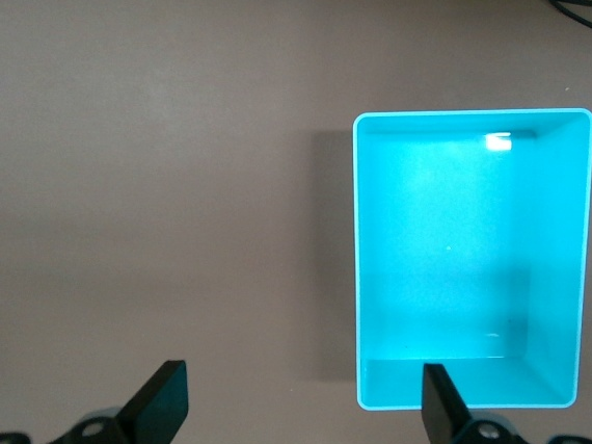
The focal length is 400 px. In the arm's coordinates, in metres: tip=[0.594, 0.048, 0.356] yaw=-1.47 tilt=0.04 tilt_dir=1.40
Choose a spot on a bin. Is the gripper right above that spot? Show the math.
Bin: pixel (358, 256)
Going straight down, the gripper lands at: (333, 242)
Gap right in the image ≈ 0.029 m
Gap up in the image ≈ 0.002 m
Image right, in the arm's axes = (cos(yaw), sin(yaw)) = (cos(-1.47), sin(-1.47)) = (0.101, -0.995)
Image up, in the arm's axes = (-sin(yaw), cos(yaw)) = (0.995, 0.101)
Move = gap right × image right + gap up × image up = 0.029 × (0.101, -0.995) + 0.002 × (0.995, 0.101) = (0.005, -0.029) m
Target = tip + move = (0.594, 0.048) + (0.005, -0.029) = (0.599, 0.019) m
Length of the move = √(0.005² + (-0.029)²) = 0.029 m
Lined up (within 0.02 m)? 0.029 ≥ 0.02, so no
